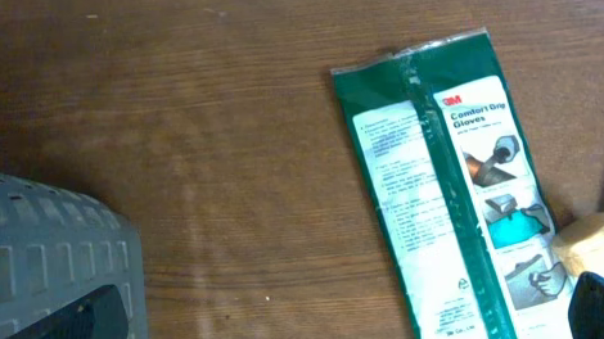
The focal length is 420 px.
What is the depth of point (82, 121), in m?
0.38
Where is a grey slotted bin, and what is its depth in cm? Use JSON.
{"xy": [30, 243], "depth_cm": 21.6}
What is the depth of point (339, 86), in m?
0.36
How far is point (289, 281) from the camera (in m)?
0.35
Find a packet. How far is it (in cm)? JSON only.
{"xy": [467, 222], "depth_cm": 32.9}
